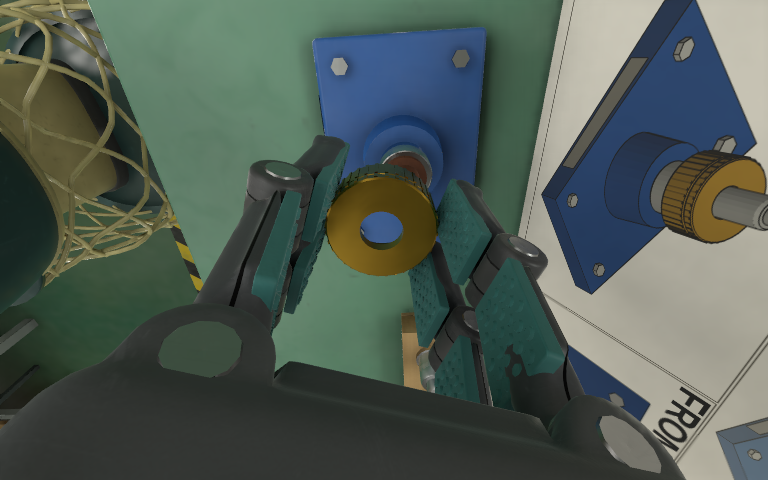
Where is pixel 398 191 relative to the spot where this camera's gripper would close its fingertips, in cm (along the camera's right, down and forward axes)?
(0.6, -1.6, -0.7)

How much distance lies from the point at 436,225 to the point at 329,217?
4.1cm

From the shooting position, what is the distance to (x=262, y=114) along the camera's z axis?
22.2 centimetres

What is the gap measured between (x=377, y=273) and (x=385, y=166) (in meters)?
0.044

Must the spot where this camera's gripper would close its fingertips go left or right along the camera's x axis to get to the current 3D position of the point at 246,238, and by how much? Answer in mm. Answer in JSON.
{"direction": "left", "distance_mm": 25}

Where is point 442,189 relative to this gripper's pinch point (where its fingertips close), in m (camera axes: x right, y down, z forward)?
(0.042, -0.033, 0.104)

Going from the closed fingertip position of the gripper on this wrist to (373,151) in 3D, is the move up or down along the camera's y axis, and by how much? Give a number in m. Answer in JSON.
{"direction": "up", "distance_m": 0.050}

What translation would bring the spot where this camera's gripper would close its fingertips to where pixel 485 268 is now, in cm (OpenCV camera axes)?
(3.0, 1.0, -3.3)

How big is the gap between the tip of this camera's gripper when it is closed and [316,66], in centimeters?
12.6

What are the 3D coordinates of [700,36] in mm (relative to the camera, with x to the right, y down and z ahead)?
(135, -87, 142)

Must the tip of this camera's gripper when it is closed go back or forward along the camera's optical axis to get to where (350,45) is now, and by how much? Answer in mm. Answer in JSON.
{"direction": "forward", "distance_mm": 61}

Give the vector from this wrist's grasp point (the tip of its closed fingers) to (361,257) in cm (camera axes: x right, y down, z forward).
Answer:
(-0.8, 0.9, 0.7)

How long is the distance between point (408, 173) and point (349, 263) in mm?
44

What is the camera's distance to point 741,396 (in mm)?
163

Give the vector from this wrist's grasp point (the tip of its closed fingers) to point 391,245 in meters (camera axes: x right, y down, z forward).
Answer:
(0.004, 0.004, 0.007)

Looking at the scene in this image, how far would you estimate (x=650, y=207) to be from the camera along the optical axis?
0.176 m

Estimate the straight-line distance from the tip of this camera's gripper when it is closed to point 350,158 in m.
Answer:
0.109

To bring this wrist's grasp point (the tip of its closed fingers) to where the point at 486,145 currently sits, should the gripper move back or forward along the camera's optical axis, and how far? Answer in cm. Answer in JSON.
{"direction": "forward", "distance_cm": 10.2}

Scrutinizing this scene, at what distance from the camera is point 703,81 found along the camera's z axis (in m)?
0.145

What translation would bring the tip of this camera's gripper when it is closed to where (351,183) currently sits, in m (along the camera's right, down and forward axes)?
(-0.011, -0.019, -0.006)
